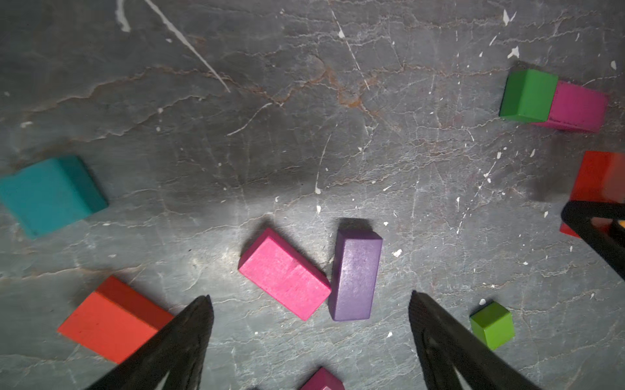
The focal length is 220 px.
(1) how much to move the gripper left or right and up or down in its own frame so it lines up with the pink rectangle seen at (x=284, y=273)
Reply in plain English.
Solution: The in-plane displacement from the gripper axis to the pink rectangle seen at (x=284, y=273) amounts to 1.8 centimeters to the left and 2.3 centimeters down.
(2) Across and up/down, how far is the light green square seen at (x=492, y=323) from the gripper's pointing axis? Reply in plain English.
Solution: The alignment correction needed for the light green square seen at (x=492, y=323) in the gripper's own frame is 16.0 centimeters to the right and 10.1 centimeters down.
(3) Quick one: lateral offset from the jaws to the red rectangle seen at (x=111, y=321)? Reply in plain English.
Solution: Best guess: 11.4 centimeters to the left.
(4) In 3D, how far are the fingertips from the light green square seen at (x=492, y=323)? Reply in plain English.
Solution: Looks like 19.8 centimeters.
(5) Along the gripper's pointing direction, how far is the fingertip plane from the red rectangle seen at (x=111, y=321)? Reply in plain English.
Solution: 1.6 centimeters or so.
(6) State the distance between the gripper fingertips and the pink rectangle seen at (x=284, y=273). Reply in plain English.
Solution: I estimate 5.0 centimeters.
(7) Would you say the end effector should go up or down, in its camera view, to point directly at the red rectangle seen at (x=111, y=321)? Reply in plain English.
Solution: Go down to aim at the red rectangle seen at (x=111, y=321).
